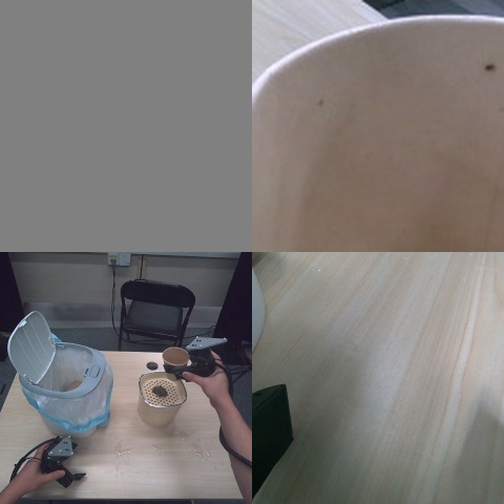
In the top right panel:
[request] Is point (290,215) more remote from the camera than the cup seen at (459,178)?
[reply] no
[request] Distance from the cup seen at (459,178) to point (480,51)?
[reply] 49 mm
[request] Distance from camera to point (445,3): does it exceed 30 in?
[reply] yes
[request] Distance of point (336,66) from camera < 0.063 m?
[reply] no
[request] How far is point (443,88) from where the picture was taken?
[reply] 117 mm
